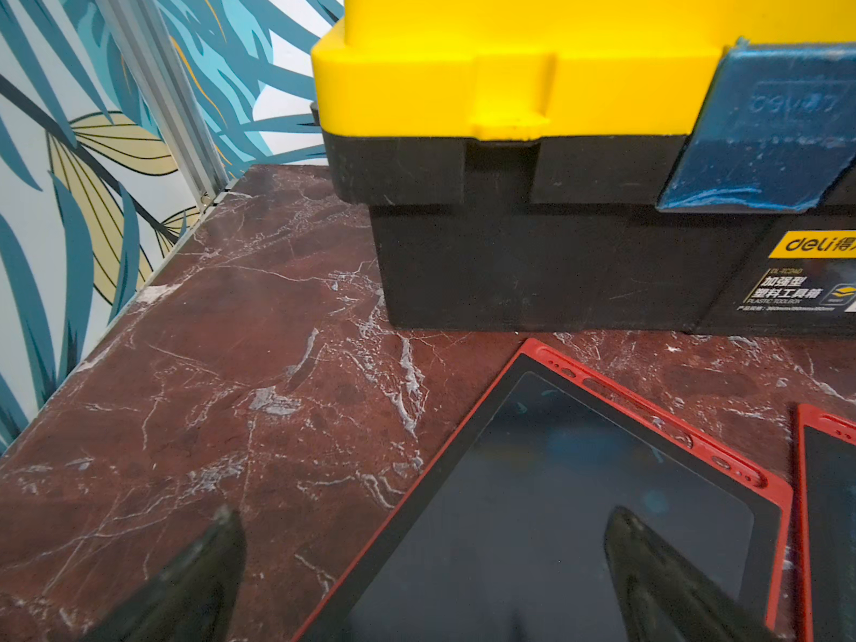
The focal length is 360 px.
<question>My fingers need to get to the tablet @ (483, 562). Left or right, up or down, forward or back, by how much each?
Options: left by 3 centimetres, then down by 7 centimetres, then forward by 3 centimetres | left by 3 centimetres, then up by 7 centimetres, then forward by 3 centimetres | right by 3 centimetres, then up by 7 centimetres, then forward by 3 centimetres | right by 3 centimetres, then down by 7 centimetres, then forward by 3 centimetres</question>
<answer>right by 3 centimetres, then down by 7 centimetres, then forward by 3 centimetres</answer>
